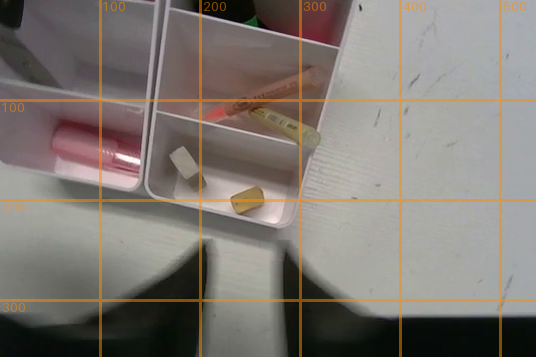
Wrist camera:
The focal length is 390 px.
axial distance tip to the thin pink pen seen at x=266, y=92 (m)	0.132
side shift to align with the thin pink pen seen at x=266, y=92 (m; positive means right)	0.009
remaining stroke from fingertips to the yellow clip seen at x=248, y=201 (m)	0.095
